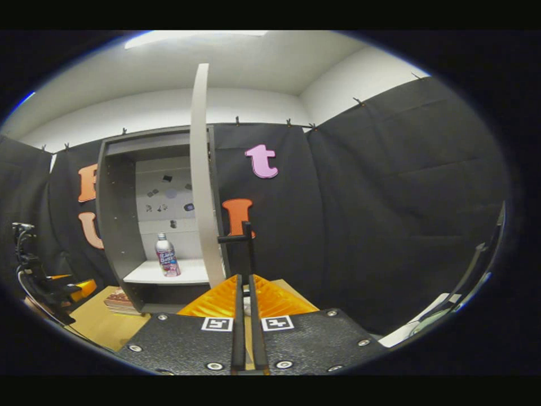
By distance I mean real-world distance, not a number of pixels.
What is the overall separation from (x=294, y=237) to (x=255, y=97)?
1.522m

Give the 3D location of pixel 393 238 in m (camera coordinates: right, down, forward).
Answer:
(0.587, 0.179, 0.684)

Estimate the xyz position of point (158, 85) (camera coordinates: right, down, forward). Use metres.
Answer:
(-0.952, -1.260, 1.066)

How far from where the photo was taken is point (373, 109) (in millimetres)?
715

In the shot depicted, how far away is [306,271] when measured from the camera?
3.027 ft

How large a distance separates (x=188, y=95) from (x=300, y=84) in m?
1.139

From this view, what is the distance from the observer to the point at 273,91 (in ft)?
5.262

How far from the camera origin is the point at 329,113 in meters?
1.376

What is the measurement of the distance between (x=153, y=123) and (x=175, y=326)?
1566 mm

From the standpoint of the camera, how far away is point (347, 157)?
0.905 metres

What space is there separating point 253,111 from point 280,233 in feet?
4.221

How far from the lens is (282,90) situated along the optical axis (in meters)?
1.600

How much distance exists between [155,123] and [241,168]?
0.943 m

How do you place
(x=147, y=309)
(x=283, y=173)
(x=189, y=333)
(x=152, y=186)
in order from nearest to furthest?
(x=189, y=333) → (x=147, y=309) → (x=152, y=186) → (x=283, y=173)

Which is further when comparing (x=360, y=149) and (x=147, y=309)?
(x=360, y=149)

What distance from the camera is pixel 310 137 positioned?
1119mm

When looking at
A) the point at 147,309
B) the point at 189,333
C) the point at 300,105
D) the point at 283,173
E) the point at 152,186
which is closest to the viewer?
the point at 189,333

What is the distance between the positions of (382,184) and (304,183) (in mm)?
429

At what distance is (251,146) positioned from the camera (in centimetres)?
91.2

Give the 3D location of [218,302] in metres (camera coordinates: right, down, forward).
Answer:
(-0.028, 0.067, 0.088)

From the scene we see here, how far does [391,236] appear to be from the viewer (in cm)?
69.5

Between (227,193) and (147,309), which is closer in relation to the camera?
(147,309)
